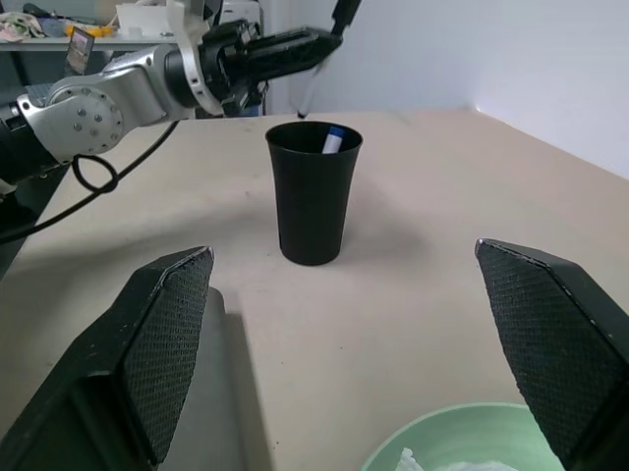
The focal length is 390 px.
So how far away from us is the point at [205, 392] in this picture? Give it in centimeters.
Roughly 24.2 centimeters.
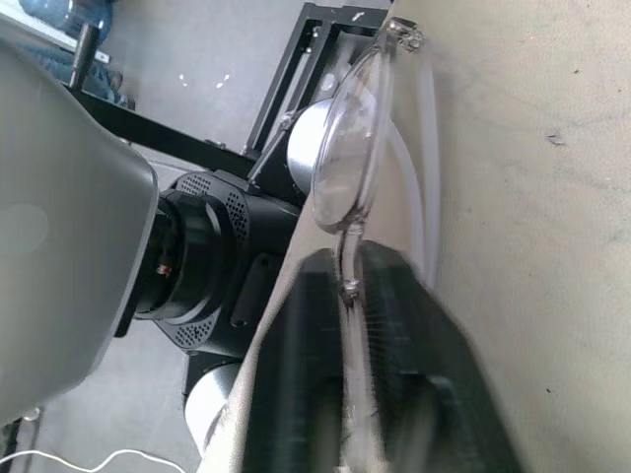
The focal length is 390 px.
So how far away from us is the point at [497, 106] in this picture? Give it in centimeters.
Roughly 10.5 centimeters.
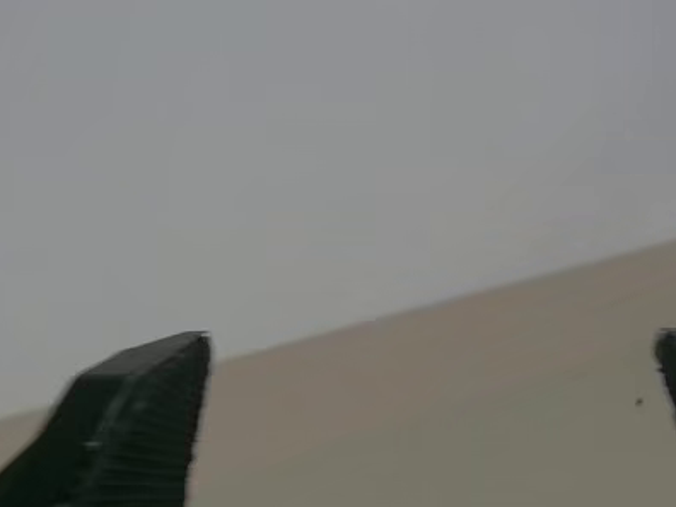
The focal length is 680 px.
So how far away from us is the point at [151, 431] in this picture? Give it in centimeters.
Roughly 7.5 centimeters.
